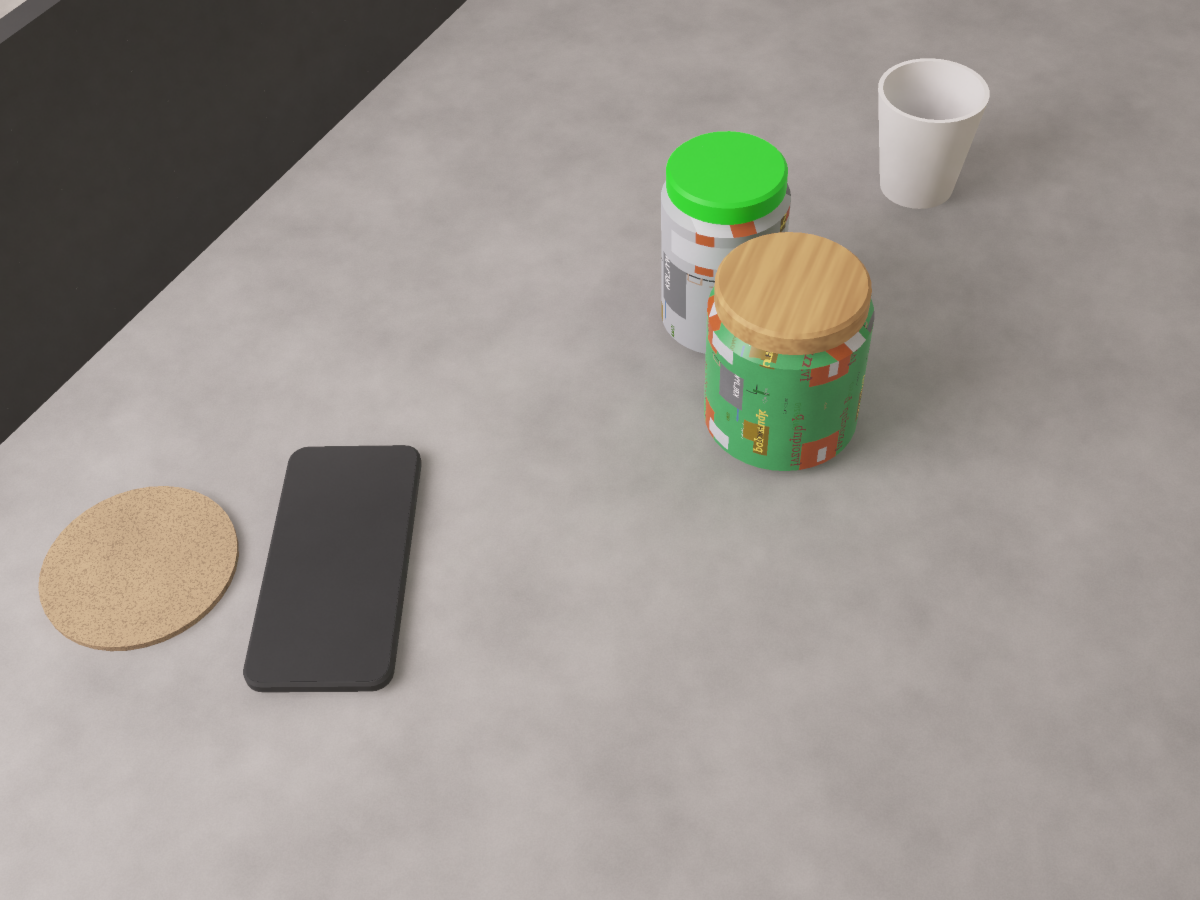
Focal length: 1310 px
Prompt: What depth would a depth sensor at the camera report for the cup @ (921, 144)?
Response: 32 inches.

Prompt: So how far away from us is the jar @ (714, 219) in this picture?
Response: 28 inches.

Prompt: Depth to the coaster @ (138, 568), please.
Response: 27 inches.

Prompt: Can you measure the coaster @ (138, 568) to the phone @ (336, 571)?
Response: 4 inches.

